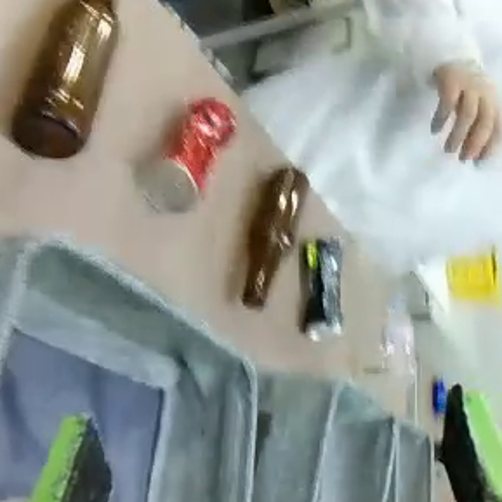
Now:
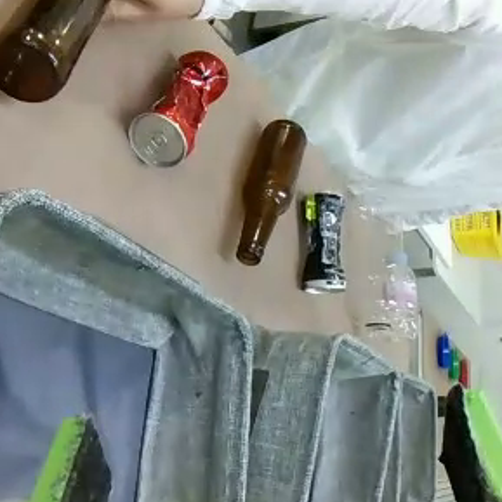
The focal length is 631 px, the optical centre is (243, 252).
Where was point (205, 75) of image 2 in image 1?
[213, 121]
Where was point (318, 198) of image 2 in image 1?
[319, 245]
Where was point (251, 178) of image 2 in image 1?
[256, 223]
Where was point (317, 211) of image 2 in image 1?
[318, 257]
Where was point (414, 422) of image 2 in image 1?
[411, 467]
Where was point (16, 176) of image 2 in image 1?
[35, 218]
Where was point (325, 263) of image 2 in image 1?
[326, 308]
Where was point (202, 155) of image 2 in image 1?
[210, 201]
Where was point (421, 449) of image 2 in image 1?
[417, 493]
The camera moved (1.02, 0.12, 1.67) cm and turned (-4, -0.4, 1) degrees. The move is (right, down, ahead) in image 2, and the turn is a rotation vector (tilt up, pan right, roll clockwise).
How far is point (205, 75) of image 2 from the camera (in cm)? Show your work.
Match in image 1: (213, 121)
Lens distortion: small
With the camera's turn undone = (213, 121) rotated by (4, 0.4, -1) degrees = (214, 75)
Shift in x = 214 − 205 = 9 px, too small to triangulate
Depth ≈ 54.9 cm
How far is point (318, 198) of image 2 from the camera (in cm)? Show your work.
Match in image 1: (319, 245)
Lens distortion: small
With the camera's turn undone = (319, 245) rotated by (4, 0.4, -1) degrees = (323, 199)
Shift in x = 323 − 318 = 5 px, too small to triangulate
Depth ≈ 80.5 cm
